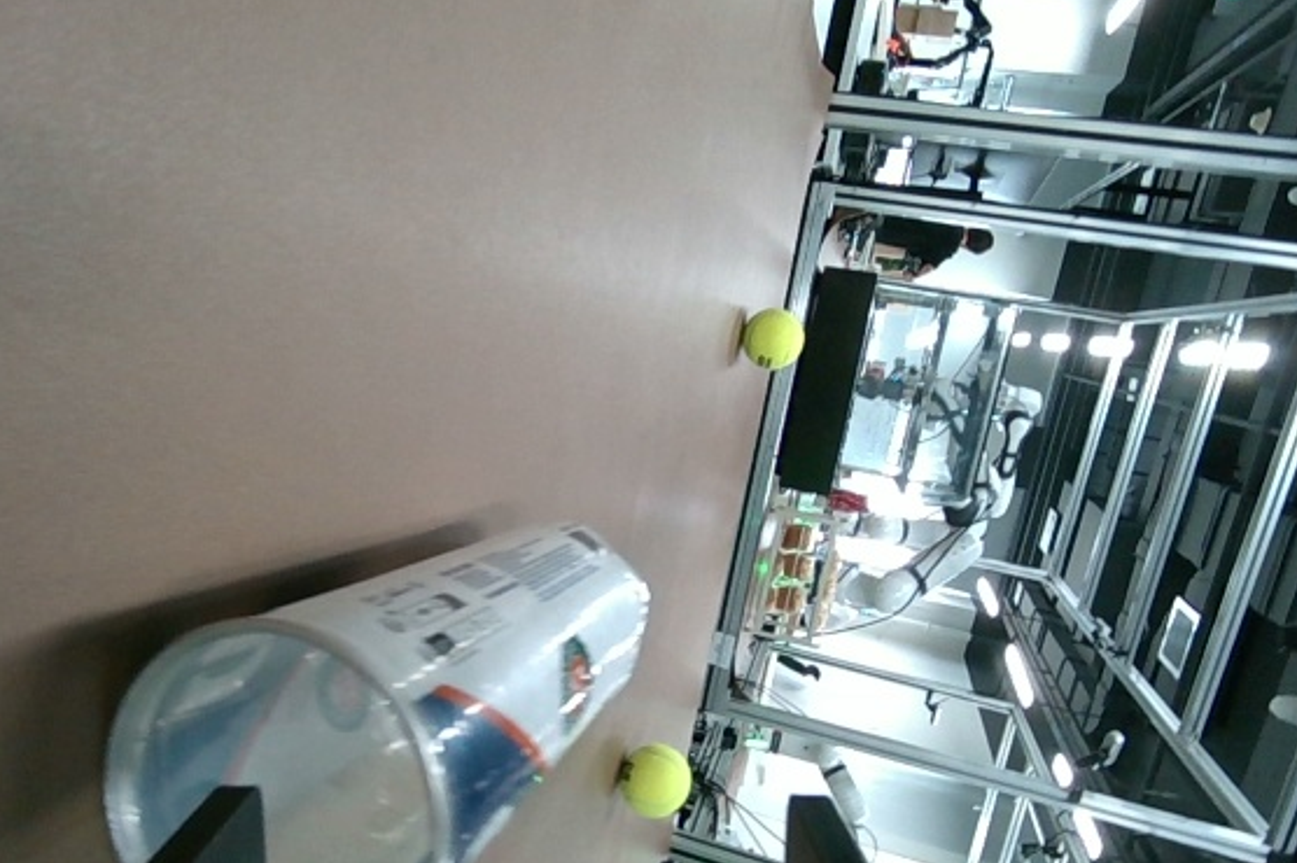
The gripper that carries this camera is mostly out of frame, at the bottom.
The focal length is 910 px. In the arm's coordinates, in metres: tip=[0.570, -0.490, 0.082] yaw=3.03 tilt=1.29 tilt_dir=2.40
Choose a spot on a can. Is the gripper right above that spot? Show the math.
Can: at (407, 658)
Spot straight below the gripper: (187, 737)
Error right in the picture ≈ 0.027 m
Error up in the picture ≈ 0.008 m
Picture right, in the arm's axes = (cos(yaw), sin(yaw)) = (cos(3.03), sin(3.03)) = (-0.994, 0.111)
Picture up, in the arm's axes = (-sin(yaw), cos(yaw)) = (-0.111, -0.994)
Move = error right * picture right + error up * picture up = 0.027 * (-0.994, 0.111) + 0.008 * (-0.111, -0.994) = (-0.028, -0.005) m
Target = tip + move = (0.570, -0.490) + (-0.028, -0.005) = (0.542, -0.495) m
Distance to move = sqrt((-0.028)^2 + (-0.005)^2) = 0.028 m
Lined up (within 0.02 m)? 0.028 >= 0.02, so no
